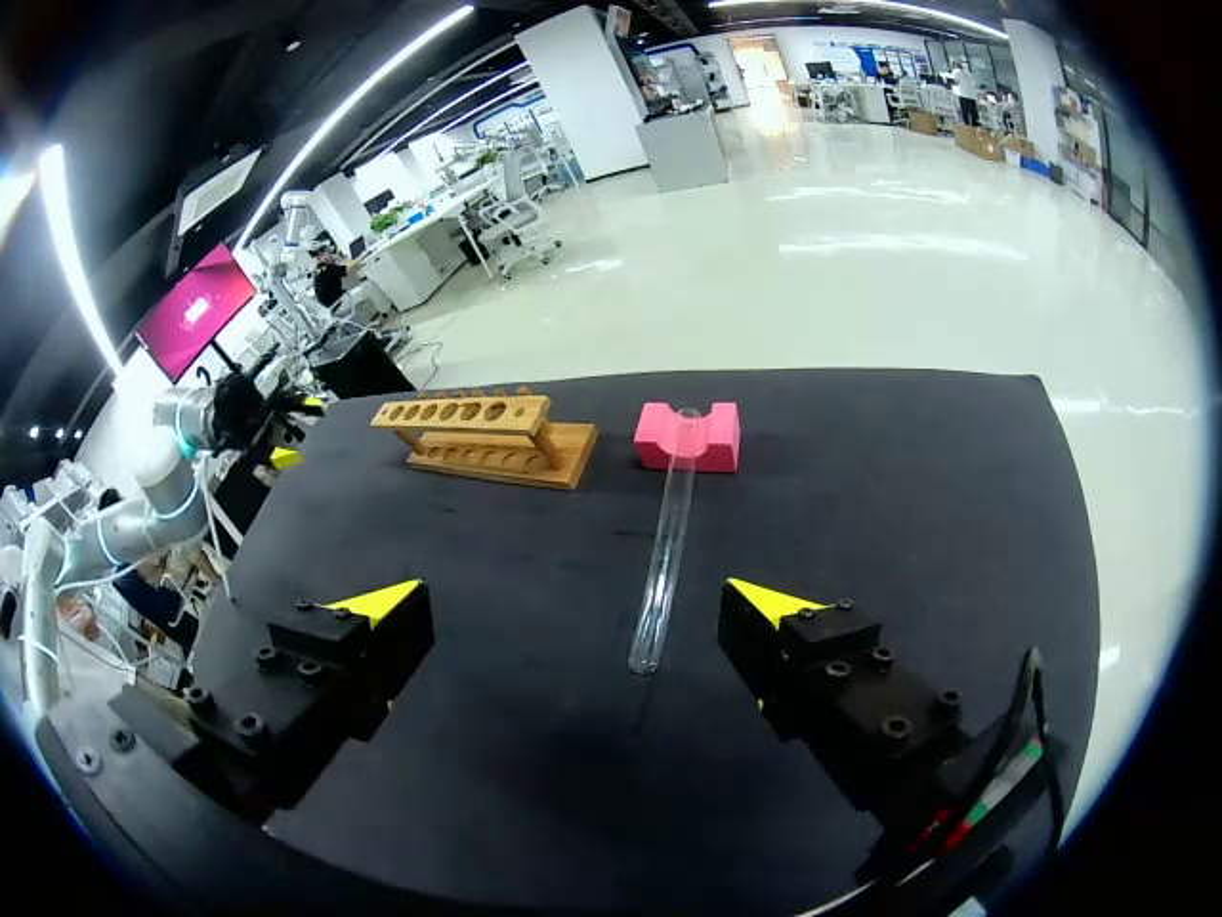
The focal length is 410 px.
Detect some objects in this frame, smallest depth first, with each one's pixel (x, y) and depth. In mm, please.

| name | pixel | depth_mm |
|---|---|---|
| clear glass test tube | [663, 570] | 278 |
| pink block | [716, 438] | 288 |
| wooden test tube rack | [501, 438] | 419 |
| office chair | [512, 226] | 2811 |
| white desk | [409, 264] | 3408 |
| white cabinet | [409, 270] | 3427 |

